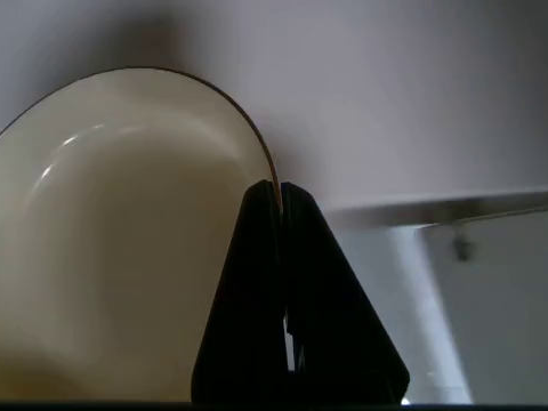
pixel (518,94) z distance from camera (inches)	7.5
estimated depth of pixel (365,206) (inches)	7.7
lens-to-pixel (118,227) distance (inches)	6.3
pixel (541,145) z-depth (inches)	7.4
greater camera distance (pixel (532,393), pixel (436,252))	pixel (436,252)
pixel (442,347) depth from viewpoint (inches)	22.2
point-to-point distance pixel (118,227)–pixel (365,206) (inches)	4.8
